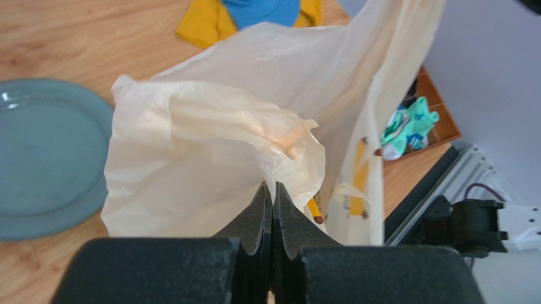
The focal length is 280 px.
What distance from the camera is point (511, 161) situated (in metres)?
0.657

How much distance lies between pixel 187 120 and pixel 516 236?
1.580ft

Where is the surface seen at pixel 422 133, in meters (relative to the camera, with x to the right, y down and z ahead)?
(0.308, -0.045, 0.568)

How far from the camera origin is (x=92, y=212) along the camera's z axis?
0.353 m

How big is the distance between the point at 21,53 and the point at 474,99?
0.890 metres

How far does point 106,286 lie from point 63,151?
0.439 meters

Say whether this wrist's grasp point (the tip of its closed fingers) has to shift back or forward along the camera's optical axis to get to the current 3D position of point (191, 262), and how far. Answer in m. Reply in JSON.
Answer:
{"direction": "back", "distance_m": 0.118}

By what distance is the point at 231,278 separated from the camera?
0.107 feet

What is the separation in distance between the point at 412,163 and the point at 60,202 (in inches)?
25.13

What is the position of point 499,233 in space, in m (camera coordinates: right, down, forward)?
(0.337, 0.118, 0.406)

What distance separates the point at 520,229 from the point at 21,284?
66.2 cm

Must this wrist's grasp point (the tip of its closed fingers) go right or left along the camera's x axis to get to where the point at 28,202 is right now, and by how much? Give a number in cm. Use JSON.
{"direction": "left", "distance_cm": 30.8}

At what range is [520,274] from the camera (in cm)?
60.2

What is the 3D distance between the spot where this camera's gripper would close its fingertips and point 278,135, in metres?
0.036

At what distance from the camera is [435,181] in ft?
2.033

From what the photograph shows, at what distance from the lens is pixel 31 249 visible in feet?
1.096

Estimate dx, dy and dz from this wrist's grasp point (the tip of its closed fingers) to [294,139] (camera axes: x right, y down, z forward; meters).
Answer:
(0.013, -0.028, 0.020)

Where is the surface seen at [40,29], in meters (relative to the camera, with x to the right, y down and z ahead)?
(-0.367, -0.196, 0.426)

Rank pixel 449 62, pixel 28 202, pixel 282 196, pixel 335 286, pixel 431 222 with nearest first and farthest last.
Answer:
pixel 335 286 < pixel 282 196 < pixel 28 202 < pixel 431 222 < pixel 449 62

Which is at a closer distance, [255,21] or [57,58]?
[57,58]

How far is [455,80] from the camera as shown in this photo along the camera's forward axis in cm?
65.8

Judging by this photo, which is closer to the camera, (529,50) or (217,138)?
(217,138)

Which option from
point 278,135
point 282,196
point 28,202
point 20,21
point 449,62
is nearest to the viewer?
point 282,196

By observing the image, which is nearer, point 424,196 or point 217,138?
point 217,138

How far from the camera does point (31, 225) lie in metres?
0.328

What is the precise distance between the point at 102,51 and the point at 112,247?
52.6 centimetres

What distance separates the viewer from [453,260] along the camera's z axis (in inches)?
1.24
